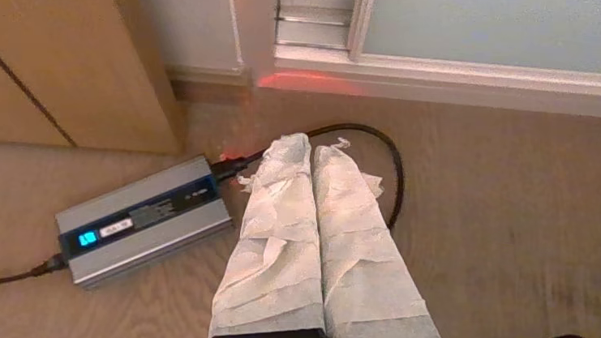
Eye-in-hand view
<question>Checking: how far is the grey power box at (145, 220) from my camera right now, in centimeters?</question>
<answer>68.9 cm</answer>
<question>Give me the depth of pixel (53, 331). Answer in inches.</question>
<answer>26.9 in</answer>
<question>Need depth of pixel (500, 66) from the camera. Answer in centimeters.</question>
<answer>78.0 cm</answer>
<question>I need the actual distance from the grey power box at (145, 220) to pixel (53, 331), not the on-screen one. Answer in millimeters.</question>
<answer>198 mm</answer>
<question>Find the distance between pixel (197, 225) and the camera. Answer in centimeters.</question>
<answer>69.2 cm</answer>
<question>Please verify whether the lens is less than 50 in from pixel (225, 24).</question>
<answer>yep</answer>
